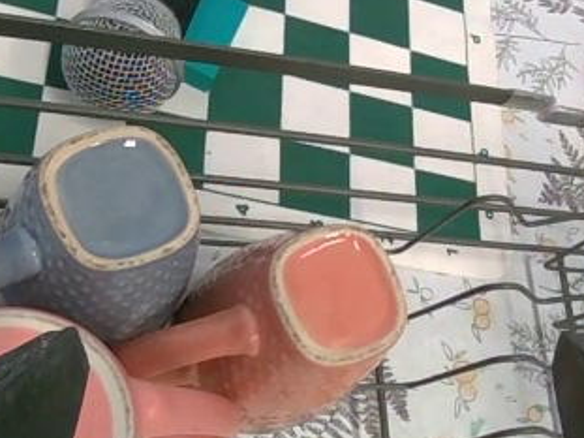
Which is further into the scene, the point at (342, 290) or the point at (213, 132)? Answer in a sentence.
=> The point at (213, 132) is the farther one.
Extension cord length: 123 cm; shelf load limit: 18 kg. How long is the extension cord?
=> 123 cm
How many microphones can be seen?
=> One microphone
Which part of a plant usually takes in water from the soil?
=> The roots
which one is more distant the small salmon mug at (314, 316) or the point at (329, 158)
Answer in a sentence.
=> That's the point at (329, 158).
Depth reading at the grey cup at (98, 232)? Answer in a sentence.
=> I'd say 8.9 inches.
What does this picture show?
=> It shows upturned mugs on a wire rack, with a green and white checkered board and a mesh microphone head behind the wires.
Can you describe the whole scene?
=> Blue-grey and pink mugs rest upside down or tilted on a dark wire rack. Beyond the rack are a green and white checkered board, a microphone with a mesh head and a teal object. They are on a surface with a pattern of leaves and yellow-orange fruit, and dark gripper fingers show at the lower corners.
